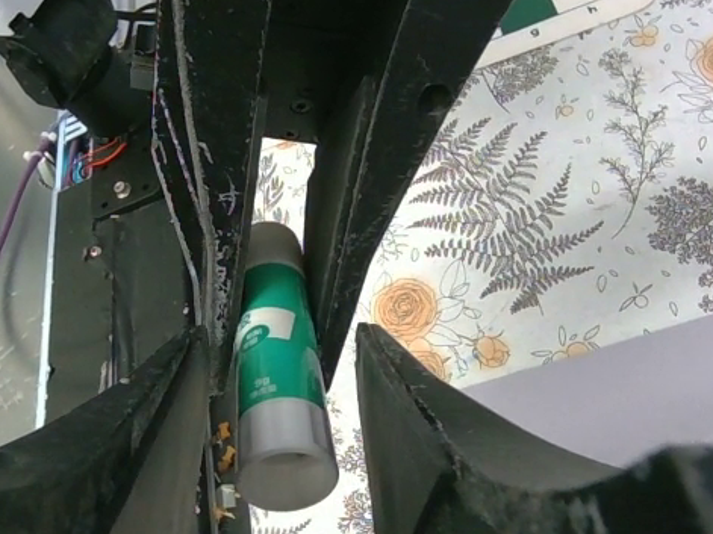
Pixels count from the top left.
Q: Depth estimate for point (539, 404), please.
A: 34.6 centimeters.
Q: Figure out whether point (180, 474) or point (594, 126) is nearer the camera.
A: Point (180, 474).
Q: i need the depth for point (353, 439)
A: 36.9 centimeters.
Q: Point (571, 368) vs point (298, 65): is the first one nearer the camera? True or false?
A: False.
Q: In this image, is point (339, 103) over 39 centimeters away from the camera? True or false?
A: False.
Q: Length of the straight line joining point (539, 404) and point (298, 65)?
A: 24.1 centimeters.
